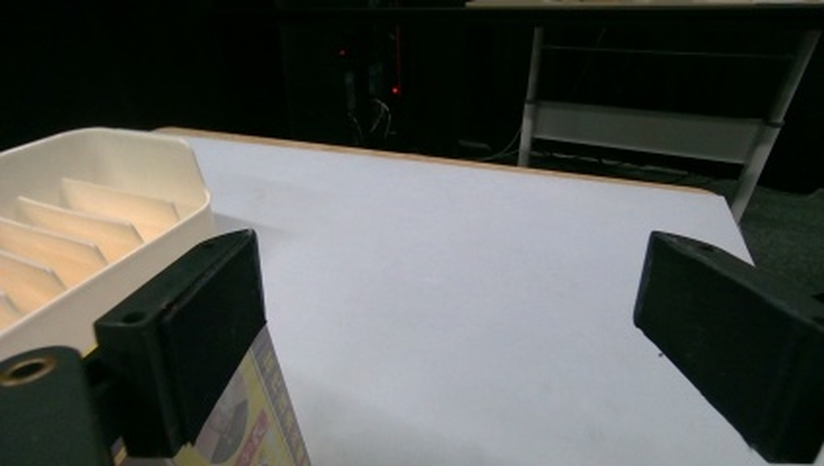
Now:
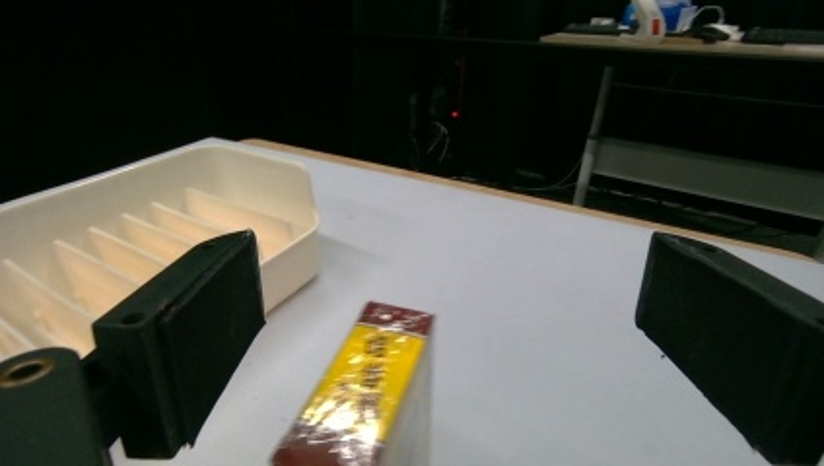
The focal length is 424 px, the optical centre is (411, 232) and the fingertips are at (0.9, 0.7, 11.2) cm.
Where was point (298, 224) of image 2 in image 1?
[184, 204]
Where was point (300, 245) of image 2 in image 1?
[187, 226]
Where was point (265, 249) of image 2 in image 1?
[145, 233]
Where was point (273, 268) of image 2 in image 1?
[154, 253]
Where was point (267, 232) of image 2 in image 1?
[150, 215]
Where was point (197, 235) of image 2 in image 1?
[73, 228]
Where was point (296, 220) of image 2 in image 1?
[182, 200]
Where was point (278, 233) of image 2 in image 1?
[163, 216]
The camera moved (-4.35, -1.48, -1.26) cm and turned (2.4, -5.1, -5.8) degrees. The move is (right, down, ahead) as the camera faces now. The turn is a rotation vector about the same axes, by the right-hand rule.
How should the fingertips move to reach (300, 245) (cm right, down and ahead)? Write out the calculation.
In image 1: (187, 226)
Lens distortion: small
With the camera's turn undone = (187, 226) rotated by (-2.4, 5.1, 5.8) degrees = (234, 224)
Parallax in x = 234 - 300 = -66 px
Pixels from centre = 234 - 411 = -177 px
Depth = (focal length * move right - pixels from centre * move ahead) / parallax = (424 * (-4.35) - (-177) * (-1.26)) / (-66) = (-1844.4 - 223.02) / (-66) = -2067.42 / (-66) = 31.3 cm
Right of the camera = (x - centre x) * depth / focal length = (300 - 411) * 31.3 / 424 = -8.2 cm
Down from the camera = (y - centre y) * depth / focal length = (245 - 232) * 31.3 / 424 = 1.0 cm
Offset = (right, down, depth) - fingertips = (-8.2, 1.0, 31.3) - (0.9, 0.7, 11.2) = (-9.1, 0.3, 20.1) cm
Between the fingers? no
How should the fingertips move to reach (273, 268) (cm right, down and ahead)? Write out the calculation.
In image 1: (154, 253)
Lens distortion: small
With the camera's turn undone = (154, 253) rotated by (-2.4, 5.1, 5.8) degrees = (201, 246)
Parallax in x = 201 - 273 = -72 px
Pixels from centre = 201 - 411 = -210 px
Depth = (focal length * move right - pixels from centre * move ahead) / parallax = (424 * (-4.35) - (-210) * (-1.26)) / (-72) = (-1844.4 - 264.6) / (-72) = -2109 / (-72) = 29.3 cm
Right of the camera = (x - centre x) * depth / focal length = (273 - 411) * 29.3 / 424 = -9.5 cm
Down from the camera = (y - centre y) * depth / focal length = (268 - 232) * 29.3 / 424 = 2.5 cm
Offset = (right, down, depth) - fingertips = (-9.5, 2.5, 29.3) - (0.9, 0.7, 11.2) = (-10.4, 1.8, 18.1) cm
Between the fingers? no
